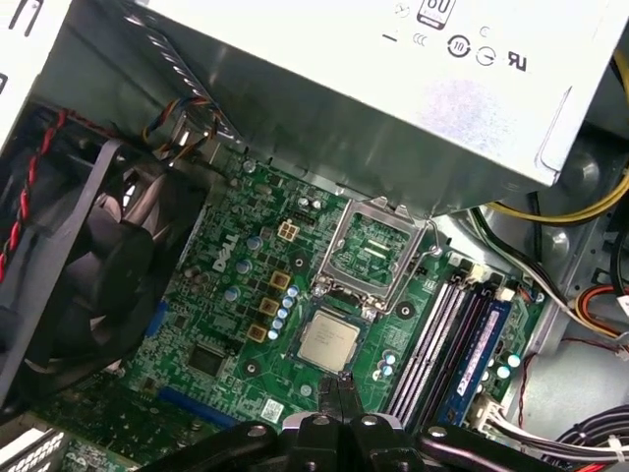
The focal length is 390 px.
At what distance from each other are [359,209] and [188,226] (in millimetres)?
97

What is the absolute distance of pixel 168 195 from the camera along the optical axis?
0.180 m

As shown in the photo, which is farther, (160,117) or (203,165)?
(203,165)

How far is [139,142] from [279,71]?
0.306 ft

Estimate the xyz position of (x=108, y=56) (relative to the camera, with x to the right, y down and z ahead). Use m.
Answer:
(-0.075, -0.067, 0.140)

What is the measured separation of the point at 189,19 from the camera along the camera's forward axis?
114 millimetres

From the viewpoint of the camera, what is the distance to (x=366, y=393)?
0.824ft

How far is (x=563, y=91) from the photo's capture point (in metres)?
0.110

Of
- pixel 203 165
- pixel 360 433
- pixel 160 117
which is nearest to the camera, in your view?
pixel 360 433

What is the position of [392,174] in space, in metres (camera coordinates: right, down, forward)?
(0.035, -0.030, 0.175)

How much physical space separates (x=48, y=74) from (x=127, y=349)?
126 mm

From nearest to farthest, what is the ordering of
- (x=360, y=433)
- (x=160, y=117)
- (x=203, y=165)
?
(x=360, y=433) → (x=160, y=117) → (x=203, y=165)

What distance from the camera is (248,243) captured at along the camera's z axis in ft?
0.811

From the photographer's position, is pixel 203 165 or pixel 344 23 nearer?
pixel 344 23

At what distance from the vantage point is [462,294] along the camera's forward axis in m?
0.246

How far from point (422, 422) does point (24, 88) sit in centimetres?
25.6

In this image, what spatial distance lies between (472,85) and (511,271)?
178mm

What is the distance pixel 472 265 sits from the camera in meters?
0.233

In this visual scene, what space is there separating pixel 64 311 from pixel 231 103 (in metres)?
0.111

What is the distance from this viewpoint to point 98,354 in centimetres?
17.0

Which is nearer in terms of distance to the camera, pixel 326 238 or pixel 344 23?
pixel 344 23

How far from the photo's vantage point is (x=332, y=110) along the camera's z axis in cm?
13.0

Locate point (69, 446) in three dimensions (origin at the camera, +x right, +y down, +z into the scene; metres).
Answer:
(-0.163, 0.137, 0.254)
